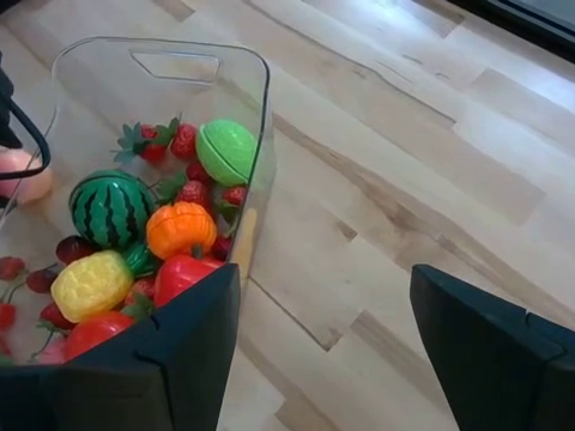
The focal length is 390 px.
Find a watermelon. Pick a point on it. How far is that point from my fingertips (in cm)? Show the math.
Where the fingertips would meet: at (337, 279), depth ≈ 10.9 cm
Watermelon: at (113, 206), depth ≈ 29.1 cm
Forward = object depth - fingertip depth = 29.1 - 10.9 = 18.2 cm
Right of the fingertips ≈ -15.0 cm
Down from the fingertips ≈ -2.3 cm
Distance = √(forward² + right² + down²) = √(18.2² + (-15.0)² + (-2.3)²) = 23.7 cm
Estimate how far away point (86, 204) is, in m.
0.29
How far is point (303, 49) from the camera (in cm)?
41.4
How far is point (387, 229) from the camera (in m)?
0.32
